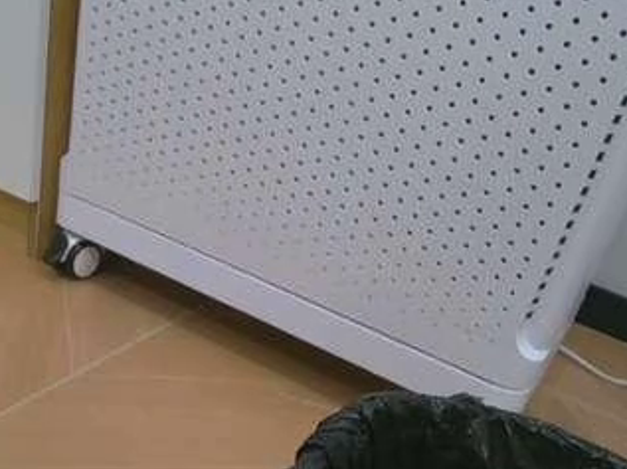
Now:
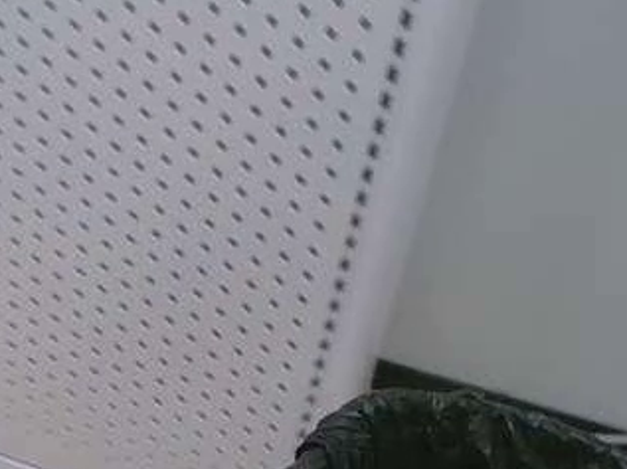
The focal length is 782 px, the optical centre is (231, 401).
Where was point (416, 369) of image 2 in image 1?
[625, 297]
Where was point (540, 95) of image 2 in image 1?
out of view
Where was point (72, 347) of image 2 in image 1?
[355, 198]
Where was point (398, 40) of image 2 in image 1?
out of view
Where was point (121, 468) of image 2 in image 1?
[376, 304]
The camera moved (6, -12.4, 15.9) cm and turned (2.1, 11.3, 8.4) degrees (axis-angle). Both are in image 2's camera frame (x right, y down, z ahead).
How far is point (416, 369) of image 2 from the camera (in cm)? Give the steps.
In image 1: (625, 297)
Lens distortion: small
Without the rotation = (625, 297) rotated by (-2.1, -11.3, -8.4) degrees = (431, 291)
Parallax in y = 291 - 369 = -78 px
Pixels from centre = 291 - 401 = -110 px
Depth = (focal length · move down - pixels from centre · move ahead) / parallax = (782 · (-12.4) - (-110) · 15.9) / (-78) = (-9696.8 - (-1749)) / (-78) = -7947.8 / (-78) = 101.9 cm
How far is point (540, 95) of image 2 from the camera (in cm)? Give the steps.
In image 1: out of view, so can't triangulate
Depth ≈ 82.5 cm
